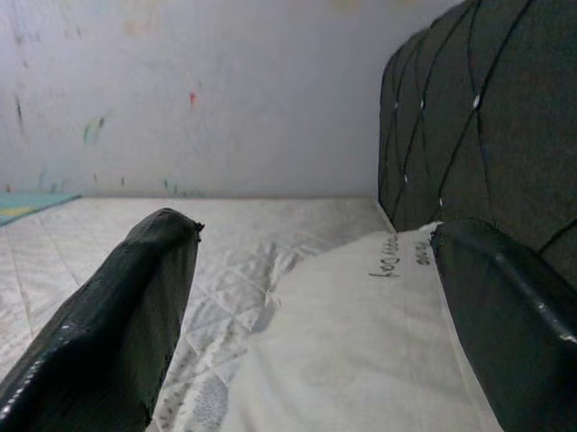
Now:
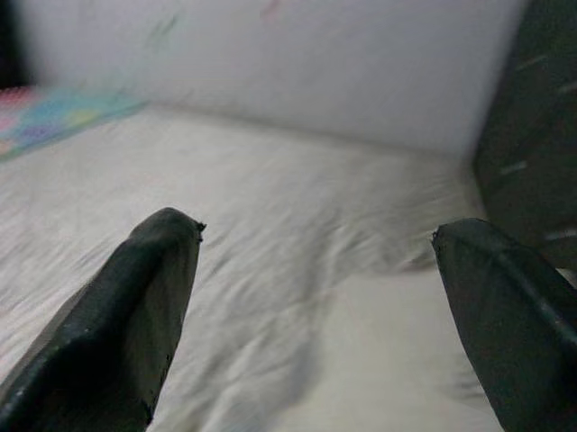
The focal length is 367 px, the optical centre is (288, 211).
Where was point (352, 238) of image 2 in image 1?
[288, 261]
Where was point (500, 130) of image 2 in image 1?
[389, 163]
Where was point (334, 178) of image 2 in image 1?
[267, 224]
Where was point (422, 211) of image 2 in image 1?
[344, 235]
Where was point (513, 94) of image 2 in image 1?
[390, 135]
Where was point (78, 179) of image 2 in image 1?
[19, 258]
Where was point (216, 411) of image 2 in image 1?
[188, 395]
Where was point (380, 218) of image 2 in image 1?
[310, 244]
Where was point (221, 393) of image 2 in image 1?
[190, 382]
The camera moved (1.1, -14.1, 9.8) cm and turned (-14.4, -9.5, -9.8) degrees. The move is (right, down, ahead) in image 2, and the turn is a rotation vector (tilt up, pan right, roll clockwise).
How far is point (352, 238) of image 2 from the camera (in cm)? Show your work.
Same point in image 1: (288, 261)
Lens distortion: small
Corrected for the turn = (288, 261) rotated by (14.4, 9.5, 9.8) degrees = (349, 173)
Shift in y = 173 - 238 = -65 px
Pixels from centre = 173 - 211 = -38 px
Depth = (focal length × move down - pixels from centre × move ahead) / shift = (367 × (-14.1) - (-38) × 9.8) / (-65) = (-5174.7 - (-372.4)) / (-65) = -4802.3 / (-65) = 73.9 cm
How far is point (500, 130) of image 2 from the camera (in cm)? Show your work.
Same point in image 1: (389, 163)
Lens distortion: small
Corrected for the turn = (389, 163) rotated by (14.4, 9.5, 9.8) degrees = (484, 84)
Shift in y = 84 - 130 = -46 px
Pixels from centre = 84 - 211 = -127 px
Depth = (focal length × move down - pixels from centre × move ahead) / shift = (367 × (-14.1) - (-127) × 9.8) / (-46) = (-5174.7 - (-1244.6)) / (-46) = -3930.1 / (-46) = 85.4 cm
